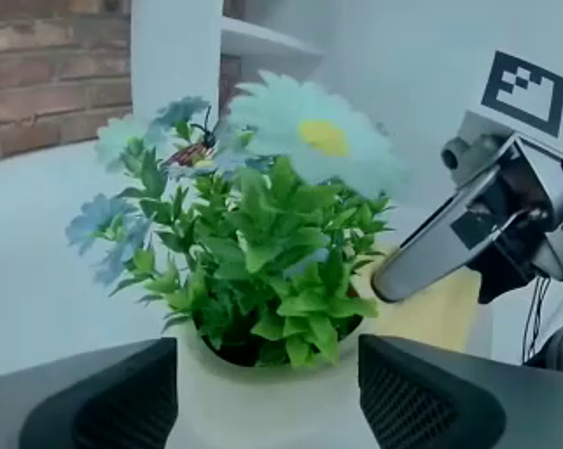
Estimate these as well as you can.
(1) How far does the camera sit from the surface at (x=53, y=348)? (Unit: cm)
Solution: It's 16.3 centimetres away.
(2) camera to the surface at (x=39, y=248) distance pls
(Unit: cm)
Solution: Its depth is about 25.3 centimetres.
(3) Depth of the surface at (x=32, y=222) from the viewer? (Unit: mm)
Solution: 291 millimetres or so.
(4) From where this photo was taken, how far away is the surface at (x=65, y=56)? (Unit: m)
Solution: Close to 0.335 metres.
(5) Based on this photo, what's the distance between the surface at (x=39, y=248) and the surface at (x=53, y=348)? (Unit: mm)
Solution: Roughly 159 millimetres.
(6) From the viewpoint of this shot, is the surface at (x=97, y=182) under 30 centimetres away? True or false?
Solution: False.
